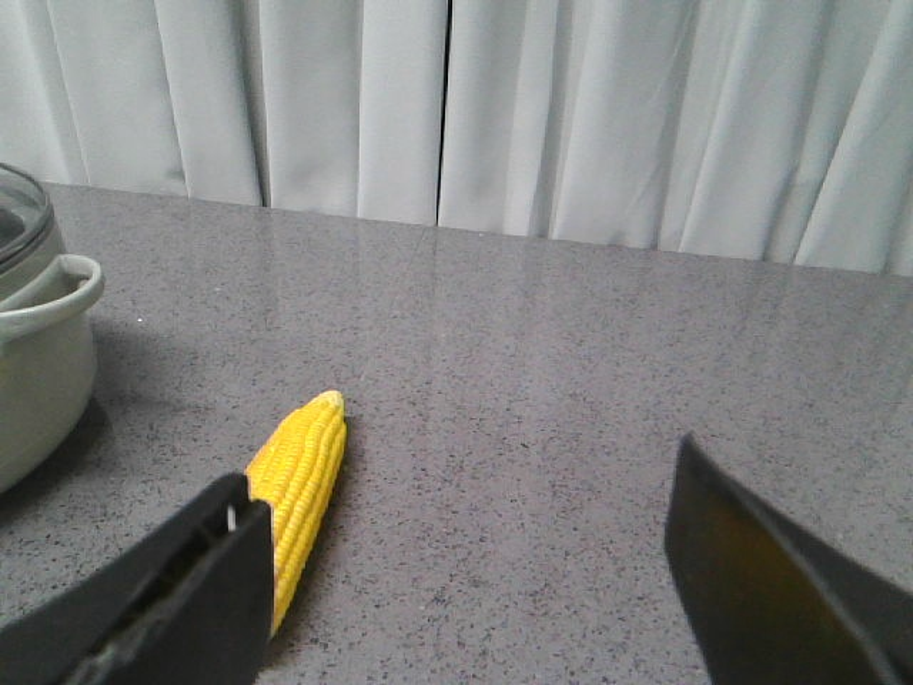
> To fix the centring error on the yellow corn near [293, 470], should the camera be rotated right or left?
Options: left | right
left
> If this photo were cropped to just its right half, would most of the yellow corn near [293, 470] survive the crop?
Options: yes | no
no
